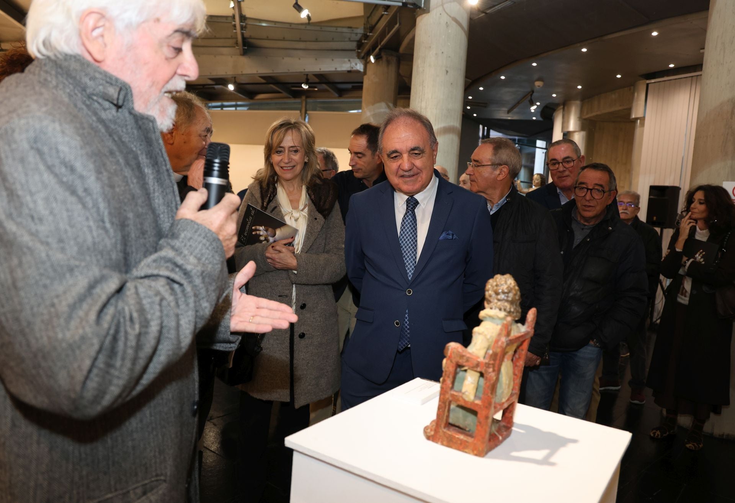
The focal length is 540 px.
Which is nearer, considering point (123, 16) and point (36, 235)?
point (36, 235)

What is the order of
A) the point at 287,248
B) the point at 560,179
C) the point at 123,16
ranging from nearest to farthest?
the point at 123,16 < the point at 287,248 < the point at 560,179

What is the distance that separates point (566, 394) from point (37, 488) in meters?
2.79

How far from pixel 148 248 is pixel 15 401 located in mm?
349

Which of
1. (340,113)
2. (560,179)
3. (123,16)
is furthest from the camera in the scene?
(340,113)

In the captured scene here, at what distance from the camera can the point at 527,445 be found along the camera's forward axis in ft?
4.50

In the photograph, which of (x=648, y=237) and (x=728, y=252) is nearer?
(x=728, y=252)

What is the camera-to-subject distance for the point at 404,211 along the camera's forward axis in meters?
2.29

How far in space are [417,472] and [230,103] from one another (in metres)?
17.1

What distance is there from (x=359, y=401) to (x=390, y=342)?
0.32m

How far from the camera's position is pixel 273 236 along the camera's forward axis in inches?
105

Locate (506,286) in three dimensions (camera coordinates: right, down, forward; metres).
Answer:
(0.34, 0.09, 1.32)

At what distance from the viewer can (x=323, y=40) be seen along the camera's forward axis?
11719 mm

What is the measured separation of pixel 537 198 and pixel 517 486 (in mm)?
3240

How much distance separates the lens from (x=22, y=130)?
2.72ft

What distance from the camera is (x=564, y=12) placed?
29.5 feet

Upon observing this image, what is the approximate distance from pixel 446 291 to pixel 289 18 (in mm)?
10880

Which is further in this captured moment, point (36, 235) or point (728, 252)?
point (728, 252)

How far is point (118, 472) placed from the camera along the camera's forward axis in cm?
101

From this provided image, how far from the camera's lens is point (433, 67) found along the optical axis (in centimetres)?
561

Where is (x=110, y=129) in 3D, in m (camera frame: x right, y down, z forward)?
(-0.48, -0.23, 1.01)

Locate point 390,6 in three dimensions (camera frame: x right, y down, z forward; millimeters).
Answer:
(364, -3915, 8586)

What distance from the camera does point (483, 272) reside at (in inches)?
91.4
